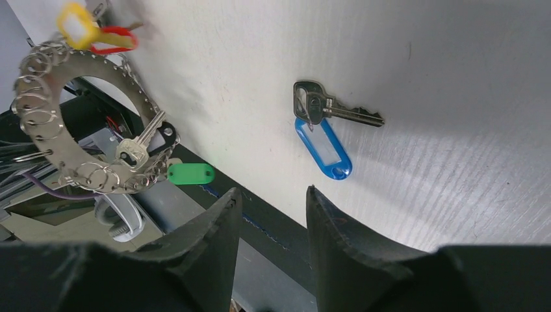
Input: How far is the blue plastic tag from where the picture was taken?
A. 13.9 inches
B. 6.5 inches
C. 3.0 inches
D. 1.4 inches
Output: B. 6.5 inches
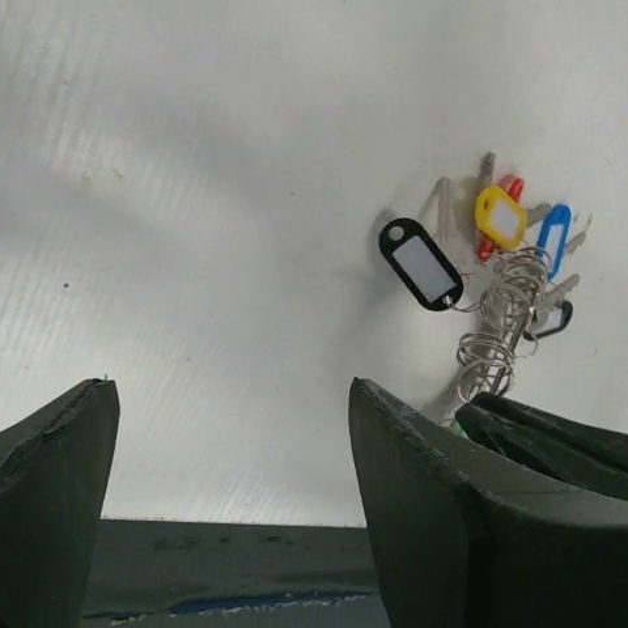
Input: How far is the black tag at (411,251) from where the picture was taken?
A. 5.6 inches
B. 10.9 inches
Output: B. 10.9 inches
